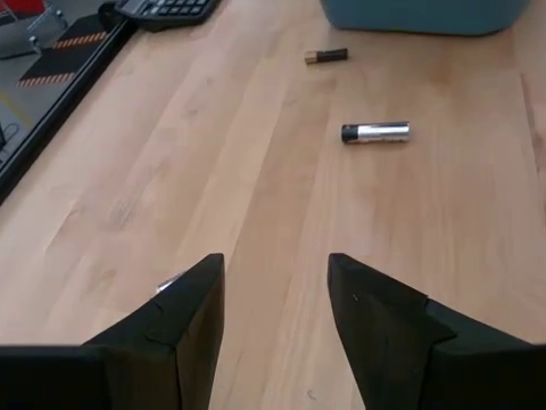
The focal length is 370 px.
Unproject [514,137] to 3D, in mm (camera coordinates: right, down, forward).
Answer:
(161, -45, 258)

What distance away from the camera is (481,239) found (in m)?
0.221

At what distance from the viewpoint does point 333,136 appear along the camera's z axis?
306 mm

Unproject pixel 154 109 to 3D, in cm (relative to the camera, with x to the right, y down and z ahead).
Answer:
(-13.7, -10.9, 41.4)

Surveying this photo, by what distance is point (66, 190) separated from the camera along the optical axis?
36.8cm

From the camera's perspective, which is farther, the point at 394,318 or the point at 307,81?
the point at 307,81

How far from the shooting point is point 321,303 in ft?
0.733

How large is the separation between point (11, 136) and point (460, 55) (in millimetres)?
2978

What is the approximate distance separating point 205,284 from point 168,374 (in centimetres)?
2.9

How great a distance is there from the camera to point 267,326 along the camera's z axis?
0.224m

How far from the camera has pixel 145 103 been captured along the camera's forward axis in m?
0.428

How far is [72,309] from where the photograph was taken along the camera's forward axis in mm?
272

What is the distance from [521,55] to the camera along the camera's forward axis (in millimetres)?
302

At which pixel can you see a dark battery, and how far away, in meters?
(327, 56), 0.369 meters

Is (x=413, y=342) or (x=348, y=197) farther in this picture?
(x=348, y=197)

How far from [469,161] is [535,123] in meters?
0.051

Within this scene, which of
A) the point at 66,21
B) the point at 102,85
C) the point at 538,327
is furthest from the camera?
the point at 66,21

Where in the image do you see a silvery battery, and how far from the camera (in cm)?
(375, 134), 28.2 cm

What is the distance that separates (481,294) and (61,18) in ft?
14.456
